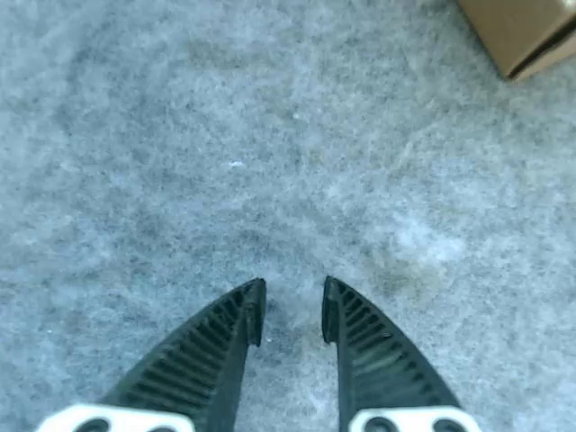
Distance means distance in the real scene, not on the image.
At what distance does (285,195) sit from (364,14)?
0.074 m

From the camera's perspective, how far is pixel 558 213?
0.143m

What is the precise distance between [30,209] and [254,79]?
0.298 feet

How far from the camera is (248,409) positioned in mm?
133

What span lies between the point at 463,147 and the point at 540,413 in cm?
9.3

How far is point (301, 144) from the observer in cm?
14.5

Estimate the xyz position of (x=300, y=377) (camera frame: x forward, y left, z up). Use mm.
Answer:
(135, -1, -53)

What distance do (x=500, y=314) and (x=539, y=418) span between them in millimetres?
35

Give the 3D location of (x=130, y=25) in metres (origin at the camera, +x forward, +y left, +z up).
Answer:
(0.151, 0.062, 0.071)

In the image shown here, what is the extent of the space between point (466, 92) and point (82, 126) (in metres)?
0.139

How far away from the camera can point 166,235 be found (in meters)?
0.141

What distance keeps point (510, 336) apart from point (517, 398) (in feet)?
0.066

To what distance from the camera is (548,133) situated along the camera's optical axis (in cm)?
14.5

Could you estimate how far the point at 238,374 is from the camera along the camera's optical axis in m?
0.102

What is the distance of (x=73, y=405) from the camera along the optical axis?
133mm

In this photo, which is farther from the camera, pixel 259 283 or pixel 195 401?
pixel 259 283

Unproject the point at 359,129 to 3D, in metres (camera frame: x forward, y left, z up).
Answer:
(0.146, -0.022, 0.031)

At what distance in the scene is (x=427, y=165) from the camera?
14.5 centimetres

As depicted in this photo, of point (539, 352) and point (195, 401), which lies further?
point (539, 352)

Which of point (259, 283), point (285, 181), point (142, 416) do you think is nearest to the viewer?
point (142, 416)

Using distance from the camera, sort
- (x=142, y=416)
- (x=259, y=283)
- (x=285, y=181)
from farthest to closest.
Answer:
(x=285, y=181), (x=259, y=283), (x=142, y=416)

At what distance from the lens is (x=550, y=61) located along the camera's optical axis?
14.1 cm

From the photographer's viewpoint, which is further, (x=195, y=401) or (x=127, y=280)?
(x=127, y=280)
